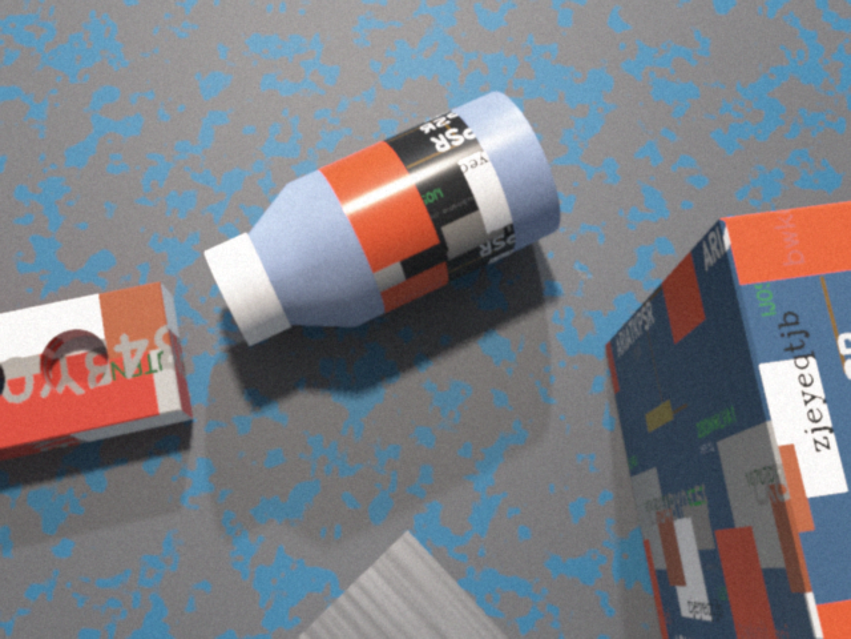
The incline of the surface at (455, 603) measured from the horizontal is 0 degrees.
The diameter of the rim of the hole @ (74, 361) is 2.0 centimeters.
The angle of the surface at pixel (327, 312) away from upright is 19 degrees.
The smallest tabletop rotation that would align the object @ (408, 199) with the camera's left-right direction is 27 degrees.
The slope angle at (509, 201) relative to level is 40 degrees.
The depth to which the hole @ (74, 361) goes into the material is 0.8 centimeters.
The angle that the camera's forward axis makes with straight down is 15 degrees.
